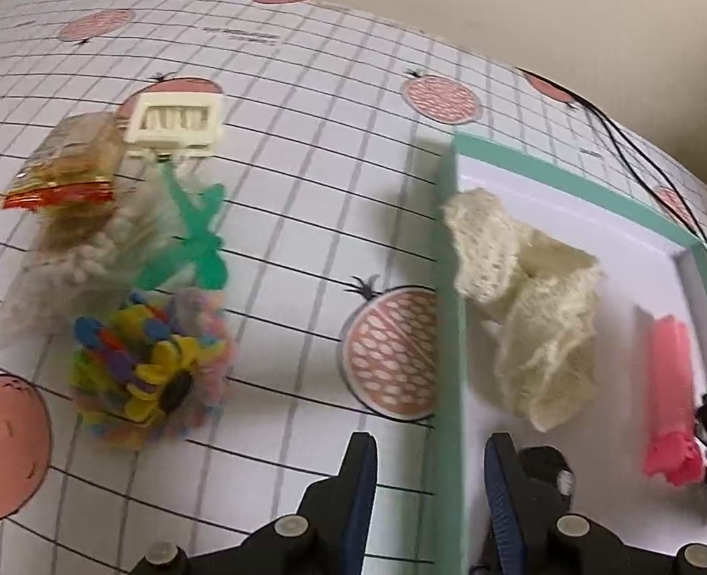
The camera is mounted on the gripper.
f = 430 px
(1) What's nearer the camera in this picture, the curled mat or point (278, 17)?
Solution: no curled mat in this image
(2) Which object, point (320, 363) or point (706, 207), has more distance to the camera?
Solution: point (706, 207)
(3) What's the distance from my viewpoint to point (262, 483)? Give it in cm.
Solution: roughly 15.1 centimetres
(4) is there a teal-rimmed white box tray here
Solution: yes
(5) Locate the crumpled cream knit cloth and estimate the distance from the camera (cm).
Solution: (531, 310), 15.4 centimetres
